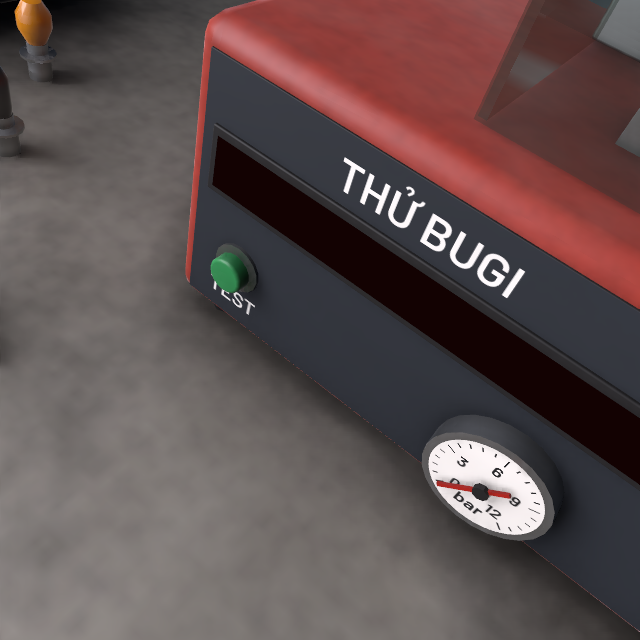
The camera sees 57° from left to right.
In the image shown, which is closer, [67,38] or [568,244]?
[568,244]

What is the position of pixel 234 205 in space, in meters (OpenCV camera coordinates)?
(-0.042, -0.057, 0.294)

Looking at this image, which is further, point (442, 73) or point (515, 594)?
point (515, 594)

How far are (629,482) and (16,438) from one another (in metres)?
0.280

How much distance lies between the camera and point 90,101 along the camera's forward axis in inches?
19.36

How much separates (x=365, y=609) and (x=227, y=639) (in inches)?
2.57

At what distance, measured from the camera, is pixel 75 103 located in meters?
0.485

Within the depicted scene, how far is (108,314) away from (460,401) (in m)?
0.213

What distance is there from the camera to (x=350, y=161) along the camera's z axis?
0.238m

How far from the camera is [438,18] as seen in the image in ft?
0.973

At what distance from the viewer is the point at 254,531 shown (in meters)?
0.292

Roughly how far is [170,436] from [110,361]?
0.059 m

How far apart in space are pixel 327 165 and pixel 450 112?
5.3cm

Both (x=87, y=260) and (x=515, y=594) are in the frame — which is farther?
(x=87, y=260)

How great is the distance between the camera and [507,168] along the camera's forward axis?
216 mm

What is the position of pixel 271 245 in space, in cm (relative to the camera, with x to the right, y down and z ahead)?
(-2.4, -3.7, 29.4)

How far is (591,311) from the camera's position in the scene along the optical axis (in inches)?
8.24

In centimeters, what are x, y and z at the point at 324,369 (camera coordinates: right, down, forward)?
(0.2, 2.7, 32.1)

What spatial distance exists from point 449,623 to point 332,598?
5.8cm

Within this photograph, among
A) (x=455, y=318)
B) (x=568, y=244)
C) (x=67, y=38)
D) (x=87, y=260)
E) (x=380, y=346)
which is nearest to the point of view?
(x=568, y=244)

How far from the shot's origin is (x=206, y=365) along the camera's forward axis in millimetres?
349

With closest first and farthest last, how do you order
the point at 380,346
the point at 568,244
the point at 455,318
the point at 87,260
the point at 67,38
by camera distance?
the point at 568,244 → the point at 455,318 → the point at 380,346 → the point at 87,260 → the point at 67,38

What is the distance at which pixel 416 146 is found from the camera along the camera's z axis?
221mm
